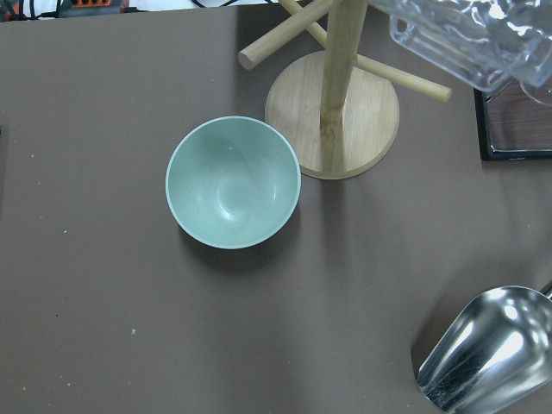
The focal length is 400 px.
1. Looking at this photo, what's the depth of the metal scoop? Round it. Reply in plain English.
About 39 cm from the camera.
